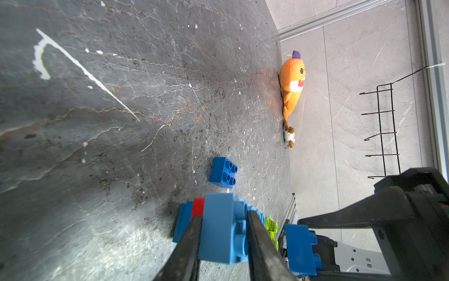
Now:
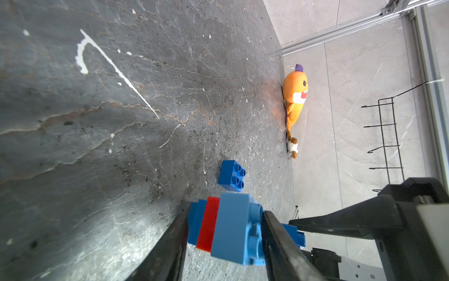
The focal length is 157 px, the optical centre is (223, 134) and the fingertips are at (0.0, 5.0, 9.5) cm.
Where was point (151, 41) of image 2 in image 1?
[126, 36]
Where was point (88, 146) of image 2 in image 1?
[57, 158]
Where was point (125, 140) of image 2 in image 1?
[101, 147]
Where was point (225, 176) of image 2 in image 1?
[216, 174]
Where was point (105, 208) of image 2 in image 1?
[81, 221]
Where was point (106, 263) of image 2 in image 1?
[86, 275]
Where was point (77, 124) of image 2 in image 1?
[41, 136]
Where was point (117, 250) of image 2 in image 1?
[99, 260]
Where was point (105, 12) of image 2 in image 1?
[66, 7]
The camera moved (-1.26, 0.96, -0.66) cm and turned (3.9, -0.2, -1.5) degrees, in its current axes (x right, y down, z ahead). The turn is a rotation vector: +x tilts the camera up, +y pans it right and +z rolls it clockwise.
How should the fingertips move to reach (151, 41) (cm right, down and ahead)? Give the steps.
Same point in image 1: (126, 36)
Lens distortion: small
With the camera's turn undone = (126, 36) rotated by (-3.9, 0.2, 1.5) degrees = (133, 48)
Shift in x = 133 - 151 = -18 px
Pixels from centre = 133 - 223 = -90 px
Depth = (focal length * move right - pixels from centre * move ahead) / shift = (157 * (-1.26) - (-90) * (-0.66)) / (-18) = (-197.82 - 59.4) / (-18) = -257.22 / (-18) = 14.3 cm
Right of the camera ~ -6.6 cm
Down from the camera ~ -7.9 cm
Offset = (right, down, depth) - fingertips = (-6.6, -7.9, 14.3) - (0.0, 5.0, 9.5) = (-6.6, -12.9, 4.8) cm
Would the fingertips close on that exact spot? no
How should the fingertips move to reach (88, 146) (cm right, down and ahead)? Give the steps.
Same point in image 1: (57, 158)
Lens distortion: small
With the camera's turn undone = (57, 158) rotated by (-3.9, 0.2, 1.5) degrees = (55, 165)
Shift in x = 55 - 88 = -33 px
Pixels from centre = 55 - 223 = -168 px
Depth = (focal length * move right - pixels from centre * move ahead) / shift = (157 * (-1.26) - (-168) * (-0.66)) / (-33) = (-197.82 - 110.88) / (-33) = -308.7 / (-33) = 9.4 cm
Right of the camera = (x - centre x) * depth / focal length = (88 - 223) * 9.4 / 157 = -8.1 cm
Down from the camera = (y - centre y) * depth / focal length = (146 - 134) * 9.4 / 157 = 0.7 cm
Offset = (right, down, depth) - fingertips = (-8.1, 0.7, 9.4) - (0.0, 5.0, 9.5) = (-8.1, -4.3, -0.1) cm
Would the fingertips close on that exact spot? no
